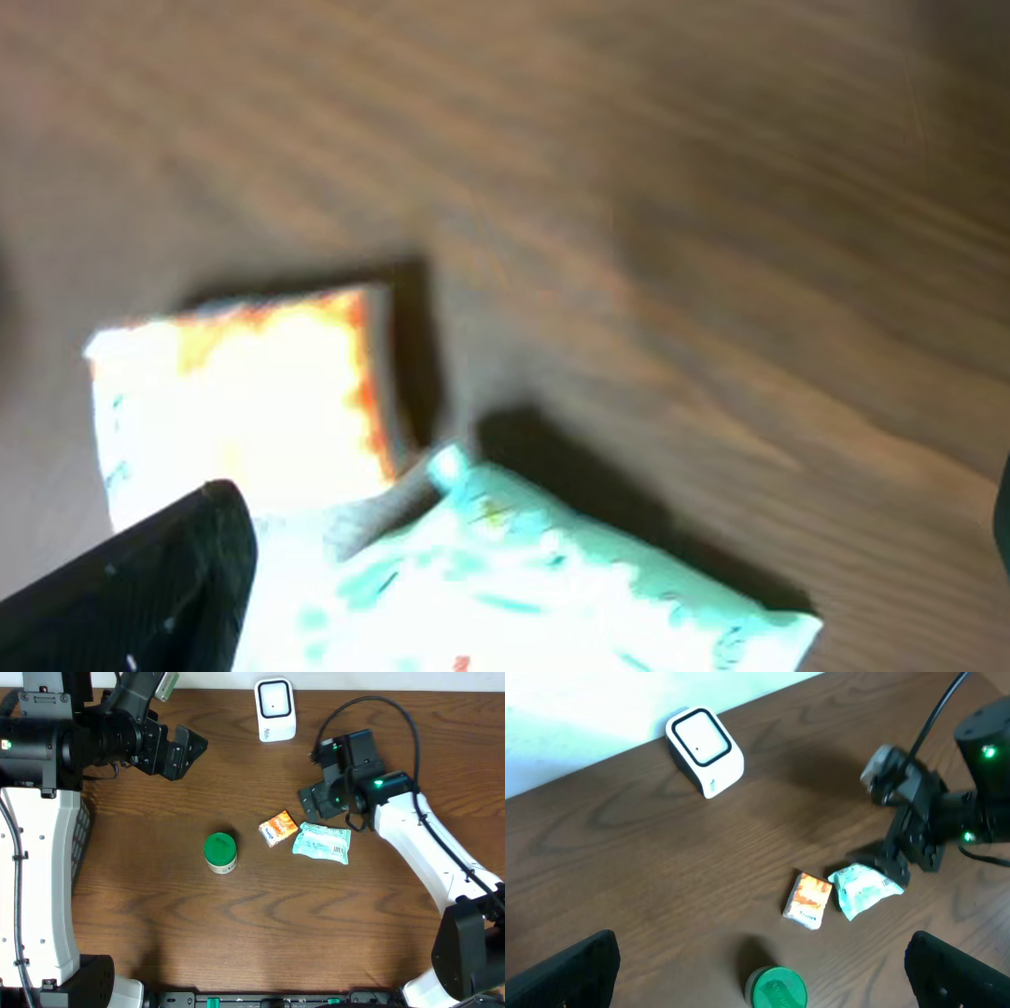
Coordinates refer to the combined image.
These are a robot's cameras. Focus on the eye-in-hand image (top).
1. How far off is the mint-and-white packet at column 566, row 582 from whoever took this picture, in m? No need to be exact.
approx. 0.19 meters
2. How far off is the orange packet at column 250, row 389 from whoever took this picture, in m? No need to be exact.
approx. 0.18 meters
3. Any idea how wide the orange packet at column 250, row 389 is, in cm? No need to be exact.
approx. 7 centimeters
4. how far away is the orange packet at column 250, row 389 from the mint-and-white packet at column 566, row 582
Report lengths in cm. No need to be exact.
approx. 9 centimeters
